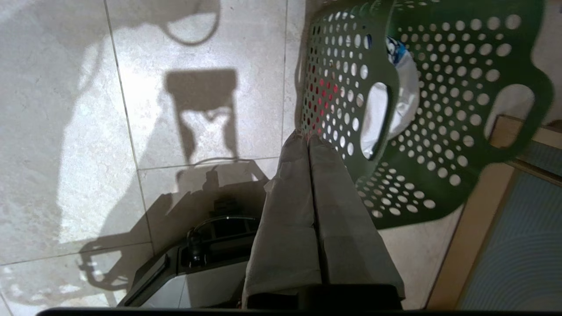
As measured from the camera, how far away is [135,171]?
2.132 feet

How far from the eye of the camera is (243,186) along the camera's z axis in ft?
2.53

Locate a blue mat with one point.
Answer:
[527, 245]

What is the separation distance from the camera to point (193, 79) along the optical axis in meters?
0.63

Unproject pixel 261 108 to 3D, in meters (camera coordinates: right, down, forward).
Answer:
(-0.048, -0.130, 0.708)

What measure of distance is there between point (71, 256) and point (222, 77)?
21.54 inches

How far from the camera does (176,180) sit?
694 millimetres

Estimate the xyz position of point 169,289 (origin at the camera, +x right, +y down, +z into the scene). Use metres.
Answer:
(-0.194, 0.225, 0.497)

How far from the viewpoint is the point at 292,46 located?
26.85 inches

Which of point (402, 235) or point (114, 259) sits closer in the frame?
point (114, 259)

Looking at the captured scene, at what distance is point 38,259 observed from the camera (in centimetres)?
63.5

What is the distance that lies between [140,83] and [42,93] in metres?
0.17

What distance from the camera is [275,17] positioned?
643mm

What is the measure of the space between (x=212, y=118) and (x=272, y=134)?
161 millimetres

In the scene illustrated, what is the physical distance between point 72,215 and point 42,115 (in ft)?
0.74

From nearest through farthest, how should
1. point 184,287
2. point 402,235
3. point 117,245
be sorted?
point 184,287, point 117,245, point 402,235

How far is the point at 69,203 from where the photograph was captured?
0.62 metres

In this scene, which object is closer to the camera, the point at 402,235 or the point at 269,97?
the point at 269,97
